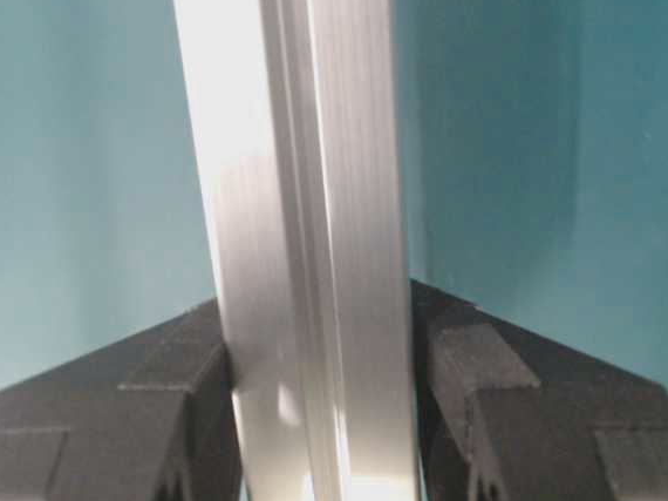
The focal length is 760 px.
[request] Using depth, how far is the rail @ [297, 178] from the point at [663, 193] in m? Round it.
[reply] 0.20m.
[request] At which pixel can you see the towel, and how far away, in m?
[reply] Not found.
